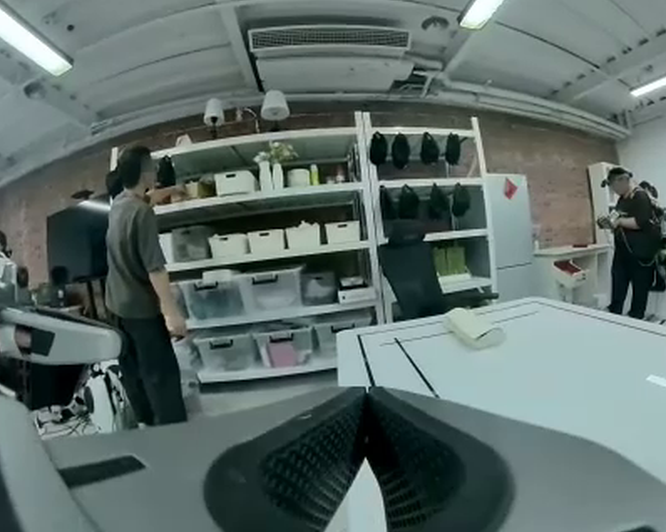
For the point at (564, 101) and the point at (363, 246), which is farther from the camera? the point at (564, 101)
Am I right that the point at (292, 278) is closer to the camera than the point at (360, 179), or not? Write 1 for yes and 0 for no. 1
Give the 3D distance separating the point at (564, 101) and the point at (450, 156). 250 cm
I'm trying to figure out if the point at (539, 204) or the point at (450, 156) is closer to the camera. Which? the point at (450, 156)
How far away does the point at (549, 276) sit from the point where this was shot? 199 cm
